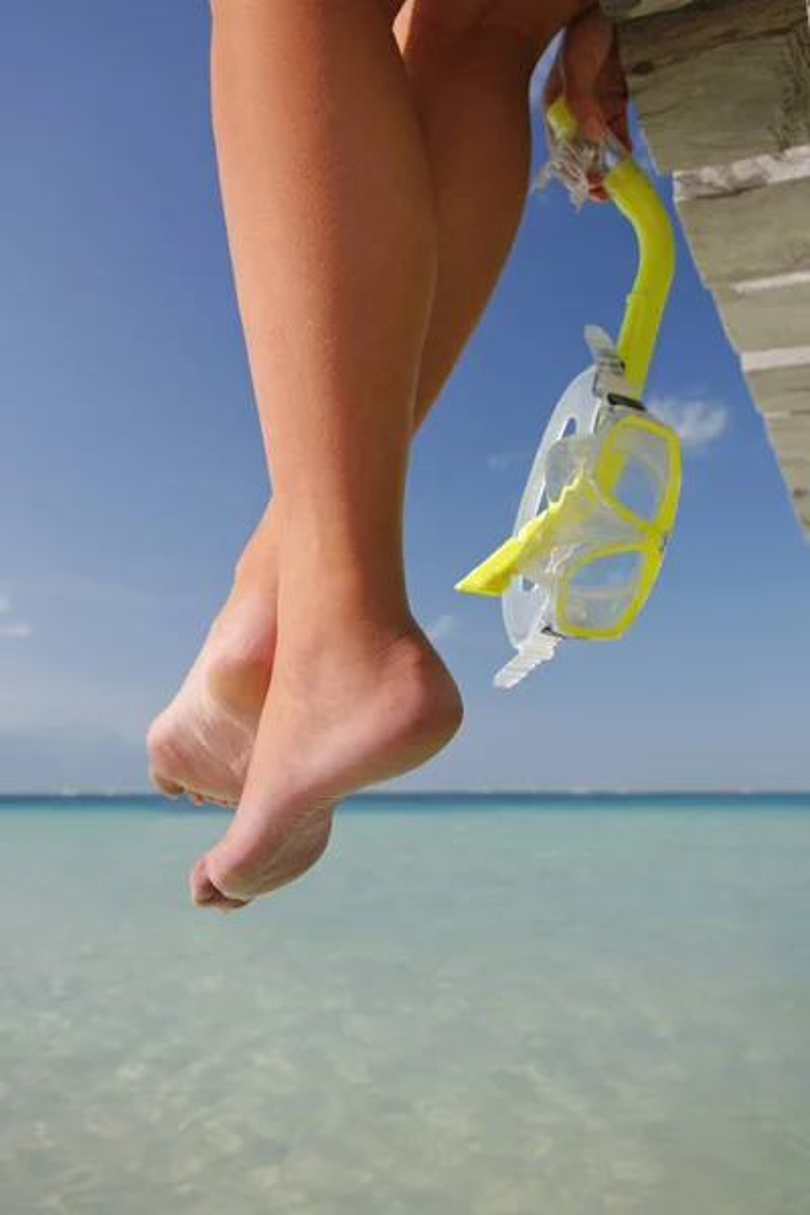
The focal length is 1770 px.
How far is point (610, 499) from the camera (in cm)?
110.5
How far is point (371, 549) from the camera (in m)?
0.956
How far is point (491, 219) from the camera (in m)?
1.115
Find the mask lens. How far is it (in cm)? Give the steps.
Location: (634, 468)
Opposite edges: (628, 420), (644, 521)
Span in the image = √((644 - 628)² + (521 - 420)²) = 102 px
True span ≈ 6.5 cm
Depth = focal length · true span / span in the image = 1770 · 6.5 / 102 = 112.8 cm
